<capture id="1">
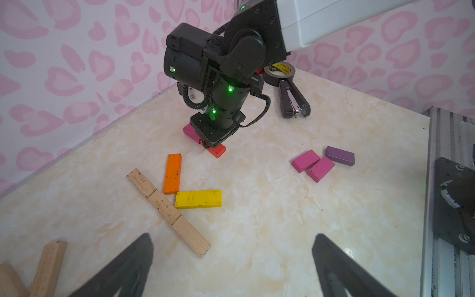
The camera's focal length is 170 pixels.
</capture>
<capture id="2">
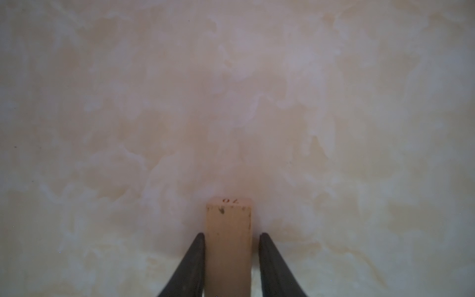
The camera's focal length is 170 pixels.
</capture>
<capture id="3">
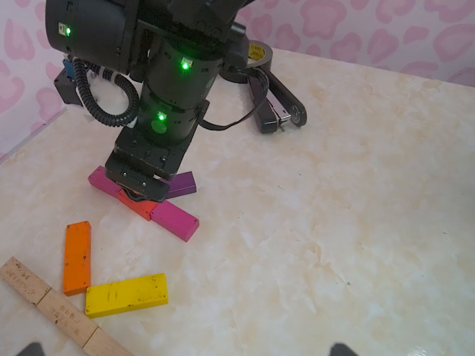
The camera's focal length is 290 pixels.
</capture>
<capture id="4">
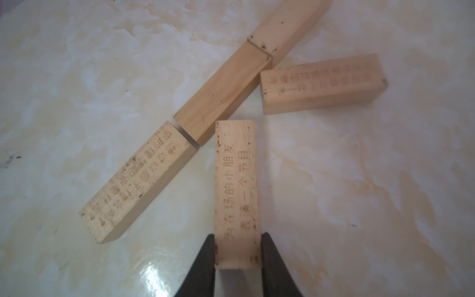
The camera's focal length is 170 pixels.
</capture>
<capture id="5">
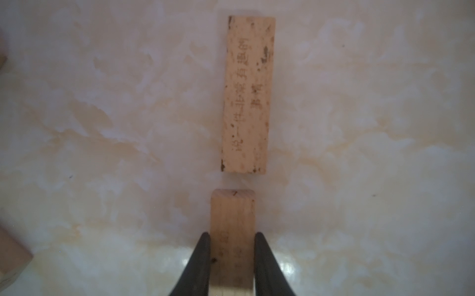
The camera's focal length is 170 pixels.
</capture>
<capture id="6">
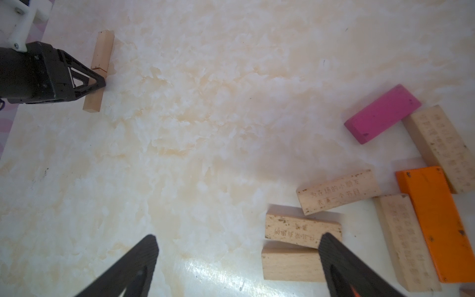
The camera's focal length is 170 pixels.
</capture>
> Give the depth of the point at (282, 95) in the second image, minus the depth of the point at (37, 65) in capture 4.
-5.8cm
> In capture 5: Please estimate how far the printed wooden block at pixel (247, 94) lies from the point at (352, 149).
around 7.1cm
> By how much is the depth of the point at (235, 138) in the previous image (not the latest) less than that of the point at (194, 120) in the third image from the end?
2.6cm
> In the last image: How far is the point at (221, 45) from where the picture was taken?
around 26.0cm
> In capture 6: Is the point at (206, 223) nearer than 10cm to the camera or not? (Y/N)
N
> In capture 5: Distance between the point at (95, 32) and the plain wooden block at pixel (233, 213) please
around 12.6cm
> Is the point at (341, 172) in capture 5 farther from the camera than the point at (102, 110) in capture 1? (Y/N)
N
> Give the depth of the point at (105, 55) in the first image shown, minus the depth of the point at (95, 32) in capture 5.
31.3cm
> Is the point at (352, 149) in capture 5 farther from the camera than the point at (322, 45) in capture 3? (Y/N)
N
